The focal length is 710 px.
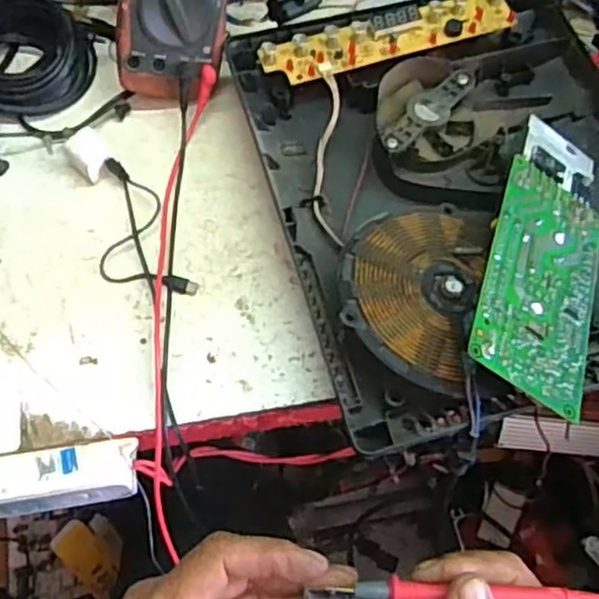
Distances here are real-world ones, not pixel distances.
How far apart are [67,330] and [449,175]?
304mm

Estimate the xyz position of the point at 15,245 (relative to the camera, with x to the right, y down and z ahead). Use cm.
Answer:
(-20.9, -4.0, 52.4)

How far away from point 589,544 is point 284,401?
55.1 cm

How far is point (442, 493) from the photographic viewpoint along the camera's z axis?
37.03 inches

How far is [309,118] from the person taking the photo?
56.1 cm

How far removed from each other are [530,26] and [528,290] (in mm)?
265

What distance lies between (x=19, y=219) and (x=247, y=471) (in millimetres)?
334

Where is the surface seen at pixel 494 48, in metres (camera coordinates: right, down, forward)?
(0.158, -0.204, 0.574)

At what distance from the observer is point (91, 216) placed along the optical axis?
0.535 metres

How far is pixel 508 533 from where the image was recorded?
90.1cm

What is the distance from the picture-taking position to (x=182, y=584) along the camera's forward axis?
31.1 centimetres

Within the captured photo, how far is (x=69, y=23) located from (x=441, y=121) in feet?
1.000

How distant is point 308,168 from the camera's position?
1.771 feet

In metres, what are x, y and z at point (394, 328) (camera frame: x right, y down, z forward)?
(0.059, 0.018, 0.441)

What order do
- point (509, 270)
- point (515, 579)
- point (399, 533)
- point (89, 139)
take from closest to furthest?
1. point (515, 579)
2. point (509, 270)
3. point (89, 139)
4. point (399, 533)

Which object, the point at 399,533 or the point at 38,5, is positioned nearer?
the point at 38,5

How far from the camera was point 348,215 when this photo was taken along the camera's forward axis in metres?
0.520

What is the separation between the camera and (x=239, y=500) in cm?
71.8

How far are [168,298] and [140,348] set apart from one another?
0.040 meters

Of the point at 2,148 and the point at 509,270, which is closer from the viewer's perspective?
the point at 509,270

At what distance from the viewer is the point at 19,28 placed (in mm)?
577

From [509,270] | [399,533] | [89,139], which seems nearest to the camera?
[509,270]

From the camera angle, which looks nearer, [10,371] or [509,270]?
[509,270]
